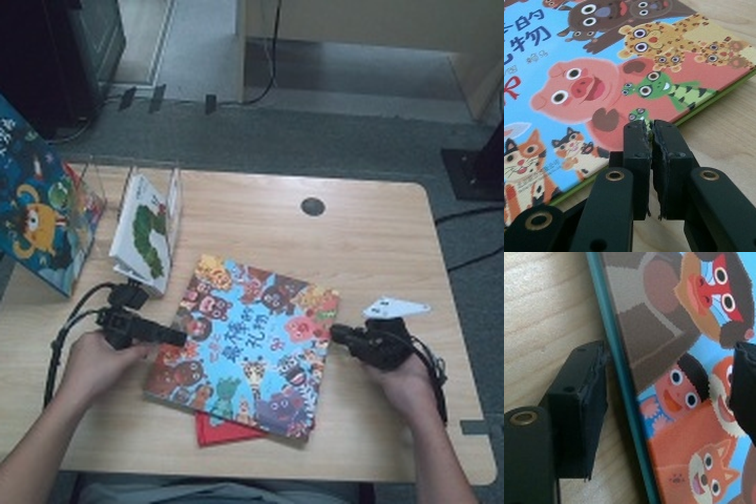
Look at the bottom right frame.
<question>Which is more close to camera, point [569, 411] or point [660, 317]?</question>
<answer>Point [569, 411]</answer>
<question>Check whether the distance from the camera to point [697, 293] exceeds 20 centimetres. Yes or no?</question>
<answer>No</answer>
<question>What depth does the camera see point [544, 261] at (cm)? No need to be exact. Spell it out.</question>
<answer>Ten centimetres</answer>
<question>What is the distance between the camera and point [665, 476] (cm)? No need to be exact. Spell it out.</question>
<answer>Ten centimetres</answer>
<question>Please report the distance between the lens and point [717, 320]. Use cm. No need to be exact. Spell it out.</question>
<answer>Twelve centimetres</answer>
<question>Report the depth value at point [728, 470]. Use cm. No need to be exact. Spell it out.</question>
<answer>Eleven centimetres</answer>
